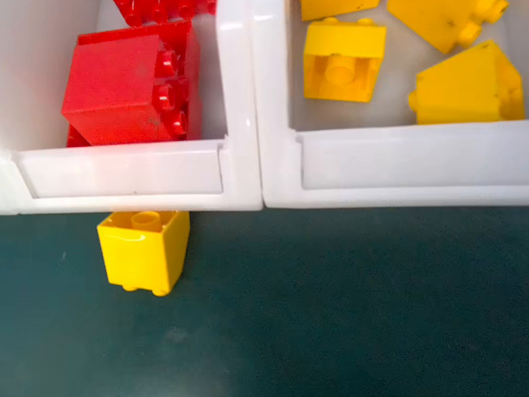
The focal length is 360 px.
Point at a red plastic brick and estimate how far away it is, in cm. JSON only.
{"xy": [132, 84], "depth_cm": 14.1}
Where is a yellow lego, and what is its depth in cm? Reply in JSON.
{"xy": [143, 239], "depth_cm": 15.6}
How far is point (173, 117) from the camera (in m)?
0.150
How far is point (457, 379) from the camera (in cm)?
14.4
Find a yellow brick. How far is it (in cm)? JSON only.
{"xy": [471, 88], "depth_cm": 14.0}
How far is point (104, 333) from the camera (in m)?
0.180
